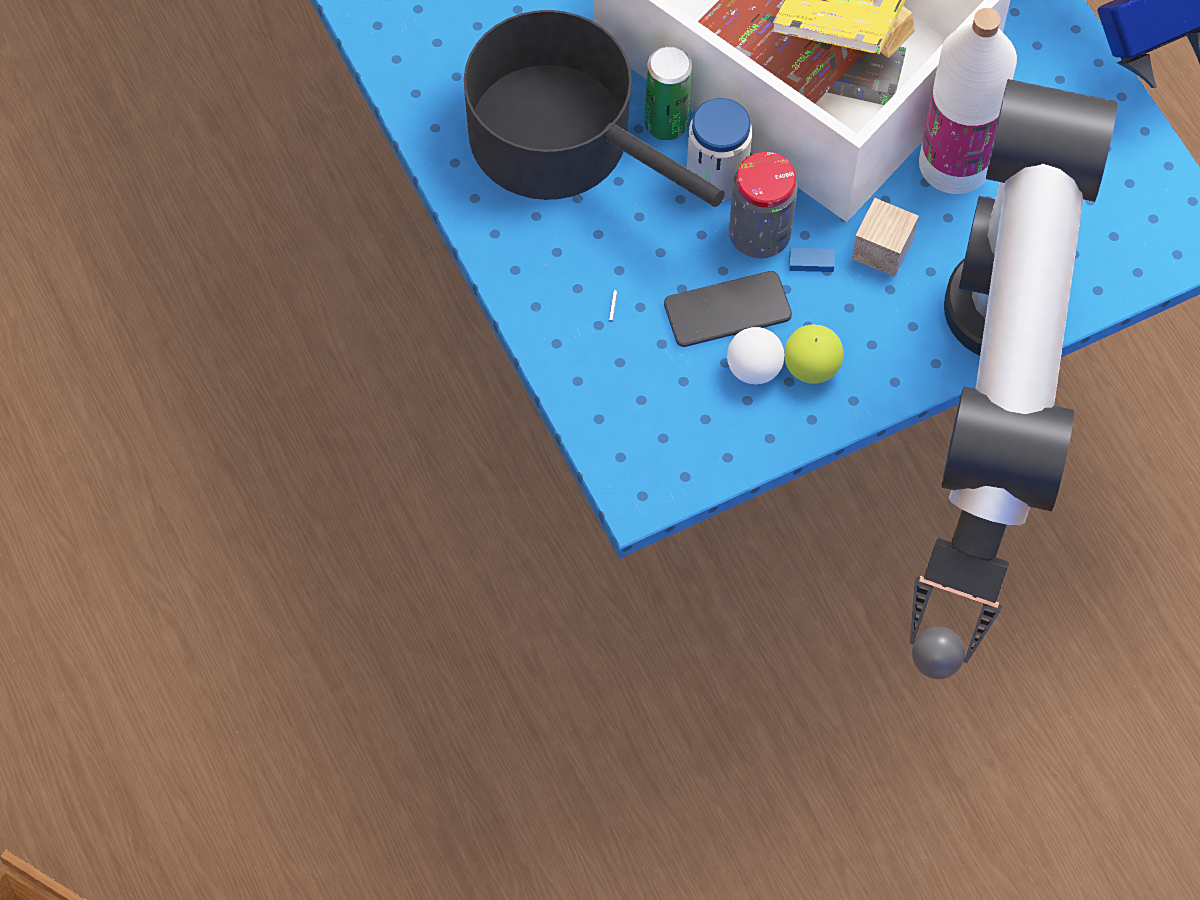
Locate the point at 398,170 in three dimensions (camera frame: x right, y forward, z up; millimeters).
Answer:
(-292, 4518, 405)

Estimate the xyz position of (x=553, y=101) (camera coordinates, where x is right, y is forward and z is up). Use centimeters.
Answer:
(-5.7, 382.1, 42.7)

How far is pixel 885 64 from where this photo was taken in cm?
381.8

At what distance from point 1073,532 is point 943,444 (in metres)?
0.218

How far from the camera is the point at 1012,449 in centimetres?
322.9

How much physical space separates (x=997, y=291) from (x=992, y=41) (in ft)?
1.291

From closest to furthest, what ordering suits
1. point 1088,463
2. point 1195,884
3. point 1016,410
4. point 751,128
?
point 1016,410
point 751,128
point 1195,884
point 1088,463

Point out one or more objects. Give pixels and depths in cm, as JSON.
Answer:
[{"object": "bottle", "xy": [966, 104], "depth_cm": 359.9}]

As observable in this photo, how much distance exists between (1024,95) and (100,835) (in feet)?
5.291

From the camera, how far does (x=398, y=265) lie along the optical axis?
4448mm

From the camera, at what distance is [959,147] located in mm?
3681

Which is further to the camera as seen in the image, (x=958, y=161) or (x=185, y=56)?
(x=185, y=56)

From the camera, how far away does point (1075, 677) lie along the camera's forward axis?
164.68 inches

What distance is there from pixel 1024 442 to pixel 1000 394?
5.9 cm

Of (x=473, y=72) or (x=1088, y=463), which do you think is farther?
(x=1088, y=463)

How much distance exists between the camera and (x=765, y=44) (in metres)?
3.765

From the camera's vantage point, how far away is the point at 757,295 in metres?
3.700

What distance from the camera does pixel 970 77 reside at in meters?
3.560
